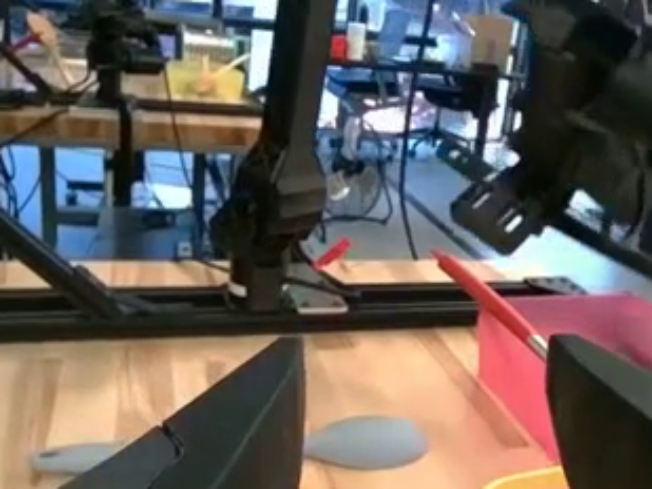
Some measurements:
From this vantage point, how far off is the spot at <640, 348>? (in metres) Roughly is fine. 0.65 metres
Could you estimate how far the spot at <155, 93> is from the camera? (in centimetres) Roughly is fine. 166 centimetres
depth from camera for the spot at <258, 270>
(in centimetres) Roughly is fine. 65 centimetres
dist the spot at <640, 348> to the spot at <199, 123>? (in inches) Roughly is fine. 46 inches
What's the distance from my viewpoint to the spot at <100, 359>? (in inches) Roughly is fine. 23 inches
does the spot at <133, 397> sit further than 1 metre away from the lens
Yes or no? no
